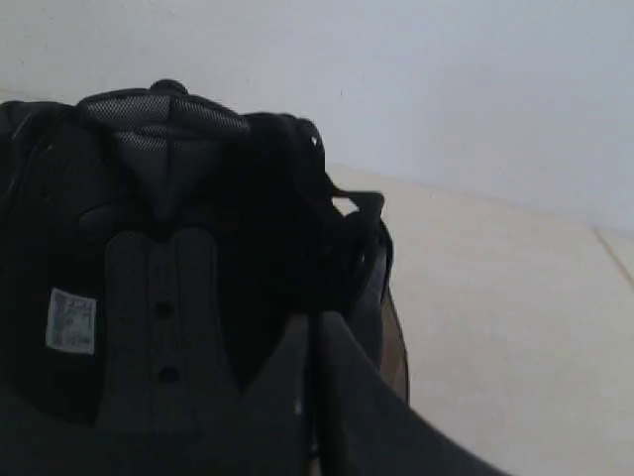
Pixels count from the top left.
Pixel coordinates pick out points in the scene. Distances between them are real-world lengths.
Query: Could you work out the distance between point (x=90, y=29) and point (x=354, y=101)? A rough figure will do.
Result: 14 in
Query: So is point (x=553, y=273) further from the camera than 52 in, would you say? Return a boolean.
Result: false
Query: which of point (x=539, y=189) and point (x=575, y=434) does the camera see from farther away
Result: point (x=539, y=189)
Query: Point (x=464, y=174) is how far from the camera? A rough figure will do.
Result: 27 in
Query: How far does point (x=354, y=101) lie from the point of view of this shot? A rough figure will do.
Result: 25 in
